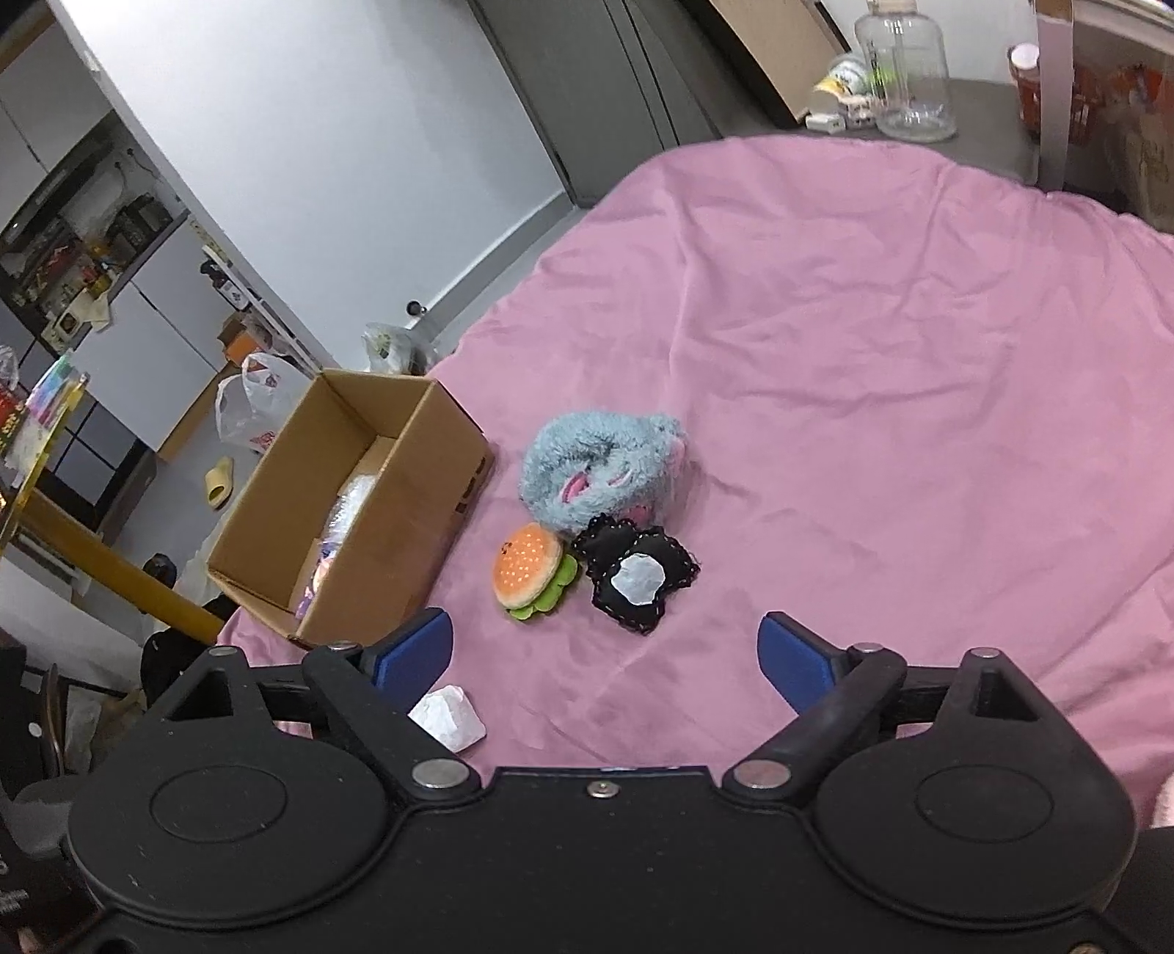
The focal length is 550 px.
1. Would the black stitched toy be narrow enough to fit between fingers spread 2.9 centimetres apart? Write 1 for yes and 0 for no.
0
2. Someone wants to drag the cardboard box at (401, 538) to the black stitched toy. Do they drag it right or left in the picture?
Right
3. What horizontal direction, left or right, takes the cardboard box at (401, 538) to the fluffy blue-grey plush at (593, 461) in this picture?
Right
4. In camera terms, the target is the burger plush at (532, 568): what left/right, up/down and forward/back move should the fluffy blue-grey plush at (593, 461) make to get there?
Left 3.6 centimetres; down 6.2 centimetres; forward 1.2 centimetres
